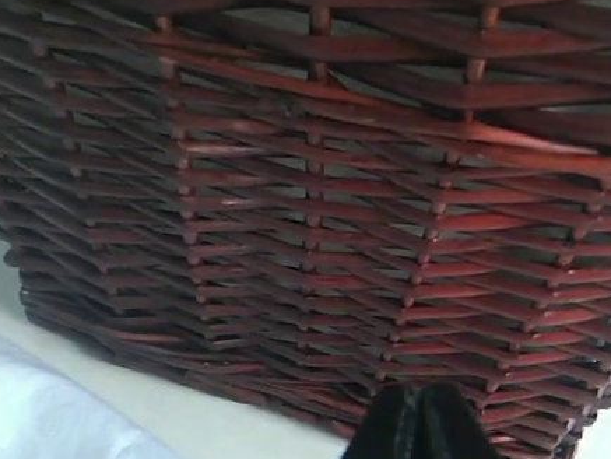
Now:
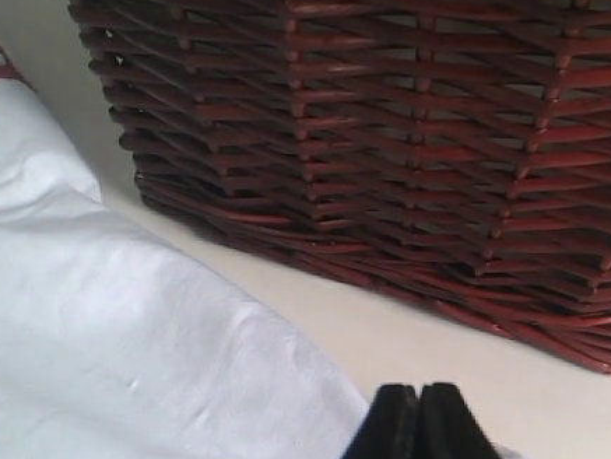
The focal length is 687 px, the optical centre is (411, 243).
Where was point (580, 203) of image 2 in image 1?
[464, 331]
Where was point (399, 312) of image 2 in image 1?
[293, 433]
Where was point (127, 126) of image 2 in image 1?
[14, 244]
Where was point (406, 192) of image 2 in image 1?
[299, 316]
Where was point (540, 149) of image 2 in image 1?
[424, 281]
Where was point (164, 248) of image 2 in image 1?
[45, 368]
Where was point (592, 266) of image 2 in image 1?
[478, 388]
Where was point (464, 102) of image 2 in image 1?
[352, 238]
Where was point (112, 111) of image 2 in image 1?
out of view
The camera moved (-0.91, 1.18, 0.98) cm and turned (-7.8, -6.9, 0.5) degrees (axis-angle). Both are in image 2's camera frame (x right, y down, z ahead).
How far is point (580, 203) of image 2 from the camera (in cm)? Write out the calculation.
Same point in image 1: (464, 331)
Lens distortion: small
With the camera's turn undone = (464, 331) rotated by (7.8, 6.9, -0.5) degrees = (548, 237)
Parallax in y = 237 − 203 = 34 px
Pixels from centre = 237 − 243 = -6 px
Depth = (focal length × move down − pixels from centre × move ahead) ÷ parallax = (687 × 1.18 − (-6) × 0.98) ÷ 34 = (810.66 − (-5.88)) ÷ 34 = 816.54 ÷ 34 = 24.0 cm
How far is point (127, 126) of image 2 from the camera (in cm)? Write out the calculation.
Same point in image 1: (14, 244)
Lens distortion: small
With the camera's turn undone = (14, 244) rotated by (7.8, 6.9, -0.5) degrees = (115, 155)
Parallax in y = 155 − 126 = 29 px
Pixels from centre = 155 − 243 = -88 px
Depth = (focal length × move down − pixels from centre × move ahead) ÷ parallax = (687 × 1.18 − (-88) × 0.98) ÷ 29 = (810.66 − (-86.24)) ÷ 29 = 896.9 ÷ 29 = 30.9 cm
